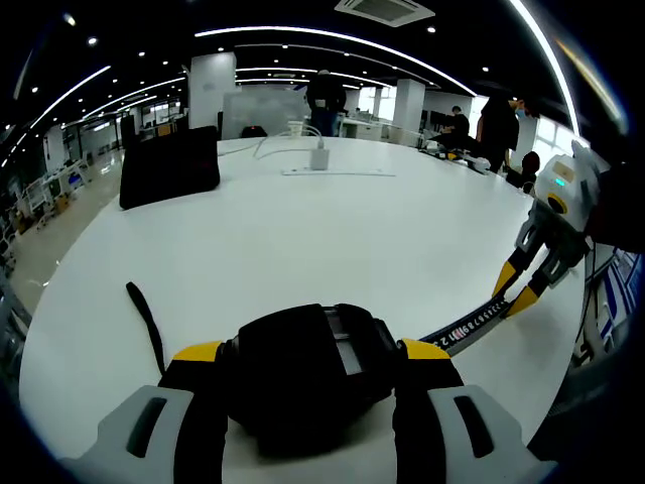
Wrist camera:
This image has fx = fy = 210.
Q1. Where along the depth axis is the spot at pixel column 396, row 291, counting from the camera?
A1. Approx. 0.209 m.

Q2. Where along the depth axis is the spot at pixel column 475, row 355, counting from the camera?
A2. Approx. 0.142 m.

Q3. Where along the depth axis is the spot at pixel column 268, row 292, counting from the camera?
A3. Approx. 0.195 m.

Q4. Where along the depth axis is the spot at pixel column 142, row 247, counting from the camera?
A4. Approx. 0.225 m.

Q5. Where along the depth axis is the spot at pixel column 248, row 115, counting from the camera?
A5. Approx. 0.941 m.

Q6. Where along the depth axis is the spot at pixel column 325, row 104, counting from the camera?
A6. Approx. 2.132 m.

